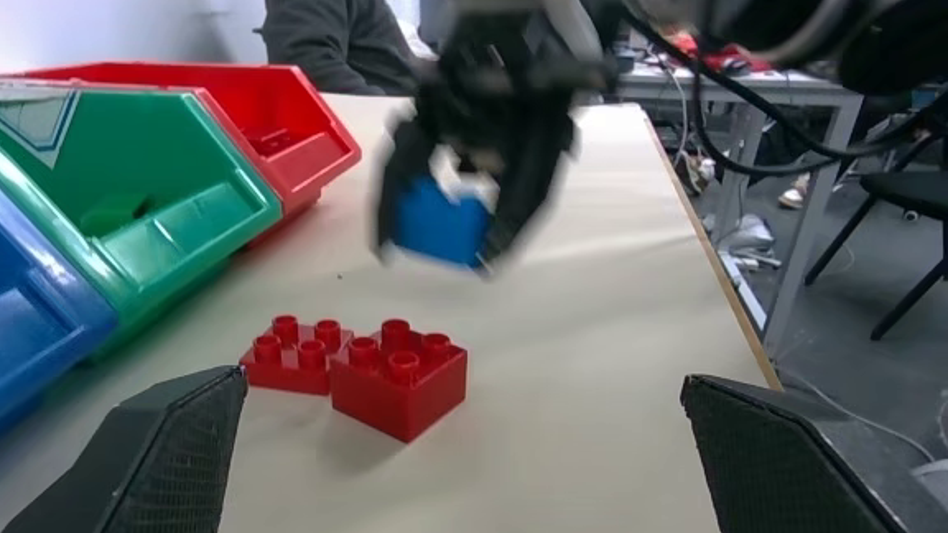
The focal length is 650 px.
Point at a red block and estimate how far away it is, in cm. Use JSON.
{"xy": [397, 379], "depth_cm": 19.9}
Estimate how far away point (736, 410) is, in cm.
8.6
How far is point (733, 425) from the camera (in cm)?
8.7
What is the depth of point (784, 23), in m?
0.28
